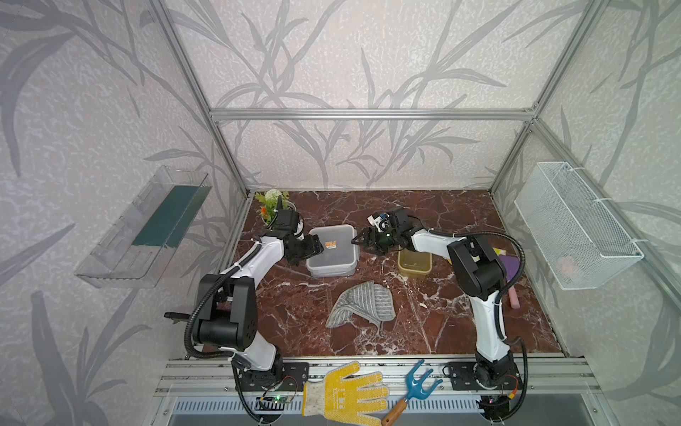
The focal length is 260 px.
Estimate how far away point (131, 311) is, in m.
0.66
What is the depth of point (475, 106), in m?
0.97
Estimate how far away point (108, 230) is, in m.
0.60
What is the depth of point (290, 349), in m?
0.80
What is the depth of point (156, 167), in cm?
74.1
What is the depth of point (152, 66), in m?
0.72
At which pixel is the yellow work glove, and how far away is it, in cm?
(340, 398), 71.1 cm
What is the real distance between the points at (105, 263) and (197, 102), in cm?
58.5
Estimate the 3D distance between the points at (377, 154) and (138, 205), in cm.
82.8
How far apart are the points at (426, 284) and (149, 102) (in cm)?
101.5
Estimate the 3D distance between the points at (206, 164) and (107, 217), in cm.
43.3
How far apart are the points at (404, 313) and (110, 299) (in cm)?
78.9
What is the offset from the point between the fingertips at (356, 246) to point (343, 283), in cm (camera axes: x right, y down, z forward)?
-4.7, 13.3, -2.4
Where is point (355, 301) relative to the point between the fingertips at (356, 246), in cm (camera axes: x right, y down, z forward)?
-0.3, 16.3, -12.4
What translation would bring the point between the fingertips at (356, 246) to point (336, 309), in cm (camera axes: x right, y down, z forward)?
-6.7, 19.6, -10.0
